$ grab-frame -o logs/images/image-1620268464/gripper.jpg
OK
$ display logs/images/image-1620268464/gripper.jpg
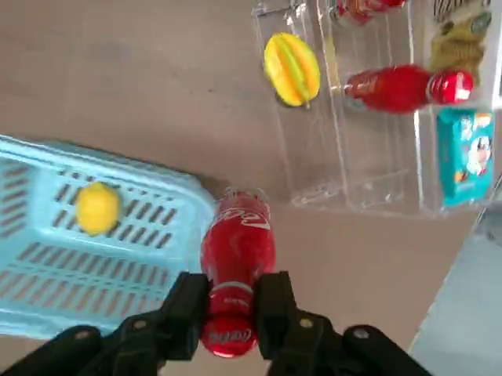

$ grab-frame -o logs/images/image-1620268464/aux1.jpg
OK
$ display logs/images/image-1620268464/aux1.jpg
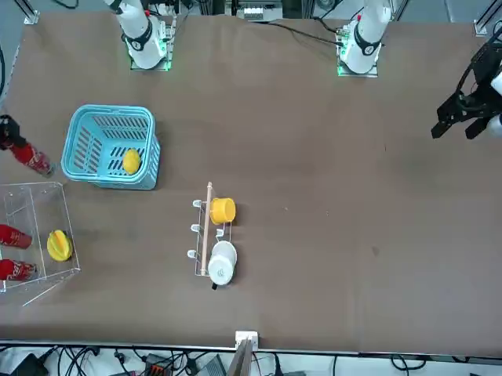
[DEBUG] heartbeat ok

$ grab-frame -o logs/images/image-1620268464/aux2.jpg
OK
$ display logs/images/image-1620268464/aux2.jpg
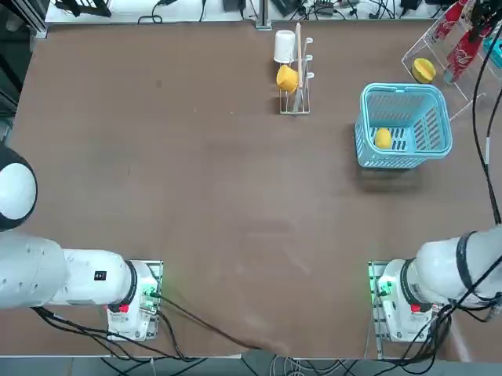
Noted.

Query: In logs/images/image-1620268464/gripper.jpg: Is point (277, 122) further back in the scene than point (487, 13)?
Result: Yep
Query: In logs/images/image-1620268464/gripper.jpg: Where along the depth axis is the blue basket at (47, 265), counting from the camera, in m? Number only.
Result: 0.453
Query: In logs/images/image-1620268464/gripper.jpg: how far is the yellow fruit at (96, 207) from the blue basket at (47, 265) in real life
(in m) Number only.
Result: 0.116
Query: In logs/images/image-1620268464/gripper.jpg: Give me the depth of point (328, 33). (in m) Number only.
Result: 0.463
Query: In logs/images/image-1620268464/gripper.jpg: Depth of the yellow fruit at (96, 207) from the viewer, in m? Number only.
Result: 0.448
